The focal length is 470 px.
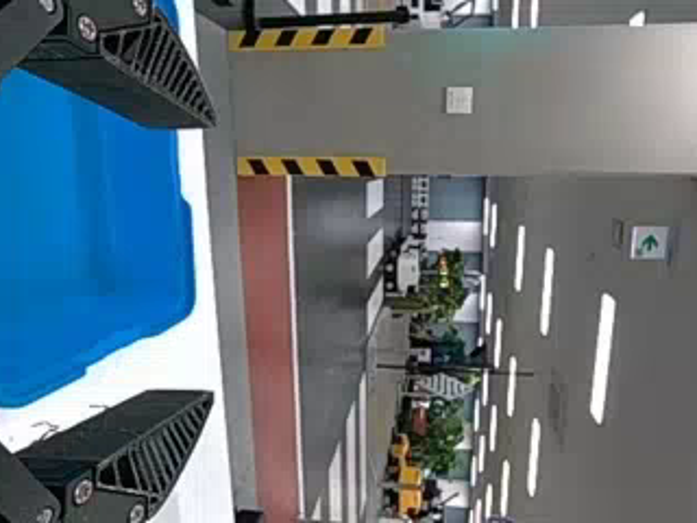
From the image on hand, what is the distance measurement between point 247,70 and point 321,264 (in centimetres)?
231.6

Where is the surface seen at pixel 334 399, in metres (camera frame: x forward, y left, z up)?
(5.098, 0.141, -1.489)

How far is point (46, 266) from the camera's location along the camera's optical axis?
0.43 m

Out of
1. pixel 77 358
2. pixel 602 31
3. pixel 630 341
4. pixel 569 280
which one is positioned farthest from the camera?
pixel 569 280

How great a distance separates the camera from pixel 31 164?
0.41 meters

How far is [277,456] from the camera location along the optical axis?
11.004 feet

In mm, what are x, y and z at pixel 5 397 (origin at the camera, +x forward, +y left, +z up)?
(304, 209, -84)

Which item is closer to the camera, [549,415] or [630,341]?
[630,341]

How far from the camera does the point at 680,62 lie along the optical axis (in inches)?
80.12

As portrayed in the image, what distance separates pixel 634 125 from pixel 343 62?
4.734 feet

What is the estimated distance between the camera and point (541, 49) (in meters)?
2.15

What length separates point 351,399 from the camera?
20.157 ft

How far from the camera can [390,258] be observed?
10.30 meters

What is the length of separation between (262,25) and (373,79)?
2.762ft

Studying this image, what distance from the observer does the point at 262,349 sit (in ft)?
9.98

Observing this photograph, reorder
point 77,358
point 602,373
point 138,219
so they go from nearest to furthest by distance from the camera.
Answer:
point 77,358, point 138,219, point 602,373

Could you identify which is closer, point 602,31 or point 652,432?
point 602,31

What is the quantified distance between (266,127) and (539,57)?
1.39 metres

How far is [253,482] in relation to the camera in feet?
9.43

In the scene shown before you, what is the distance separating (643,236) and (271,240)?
252.9 cm

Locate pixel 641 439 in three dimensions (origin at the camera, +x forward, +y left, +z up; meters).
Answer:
(3.509, -2.303, -1.400)

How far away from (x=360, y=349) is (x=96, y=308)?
6396 mm
